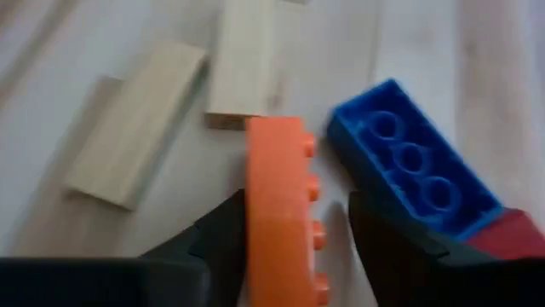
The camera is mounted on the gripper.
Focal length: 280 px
Aiming the tool tip at the blue brick seen at [413, 170] without moving forward requires 41 millimeters to the right and 13 millimeters up.
The straight-line distance between the gripper tips and the orange brick seen at [282, 212] is 26 millimeters.
